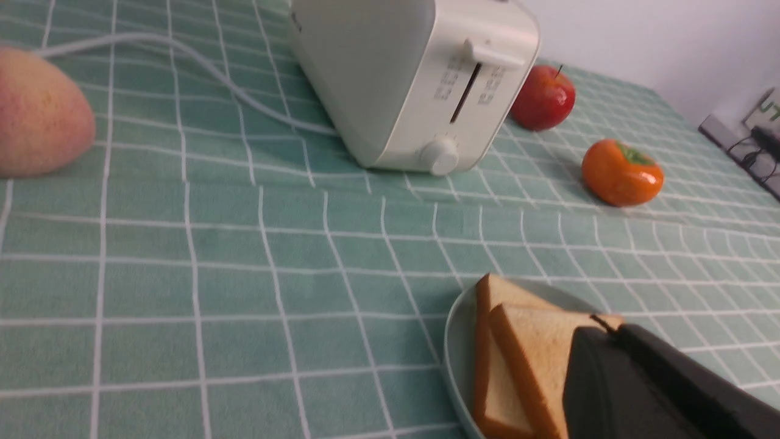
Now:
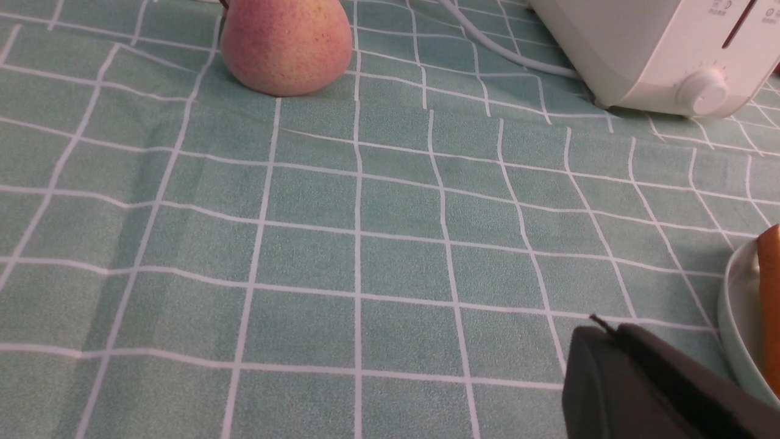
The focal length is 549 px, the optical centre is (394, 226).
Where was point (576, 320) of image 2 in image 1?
[320, 378]
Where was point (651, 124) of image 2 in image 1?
[405, 179]
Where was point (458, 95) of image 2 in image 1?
[221, 161]
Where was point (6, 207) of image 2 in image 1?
out of view
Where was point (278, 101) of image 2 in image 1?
[10, 183]
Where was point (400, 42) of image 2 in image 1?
[160, 105]
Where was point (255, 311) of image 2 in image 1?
out of view
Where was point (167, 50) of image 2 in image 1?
out of view
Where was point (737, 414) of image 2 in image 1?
on the gripper
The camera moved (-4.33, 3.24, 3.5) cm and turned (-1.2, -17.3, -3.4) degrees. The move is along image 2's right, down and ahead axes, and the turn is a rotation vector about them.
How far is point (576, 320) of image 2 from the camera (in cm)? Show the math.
Match in image 1: (320, 378)
Lens distortion: small
With the camera's turn undone = (320, 378) rotated by (1.2, 17.3, 3.4) degrees = (478, 366)
Disparity in x = 478 - 576 = -98 px
Pixels from centre = 478 - 394 = 84 px
Depth = (focal length * move right - pixels from centre * move ahead) / disparity = (549 * (-4.33) - 84 * 3.5) / (-98) = (-2377.17 - 294) / (-98) = -2671.17 / (-98) = 27.3 cm
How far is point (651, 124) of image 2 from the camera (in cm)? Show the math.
Match in image 1: (405, 179)
Lens distortion: small
With the camera's turn undone = (405, 179) rotated by (1.2, 17.3, 3.4) degrees = (581, 170)
Disparity in x = 581 - 651 = -70 px
Pixels from centre = 581 - 394 = 187 px
Depth = (focal length * move right - pixels from centre * move ahead) / disparity = (549 * (-4.33) - 187 * 3.5) / (-70) = (-2377.17 - 654.5) / (-70) = -3031.67 / (-70) = 43.3 cm
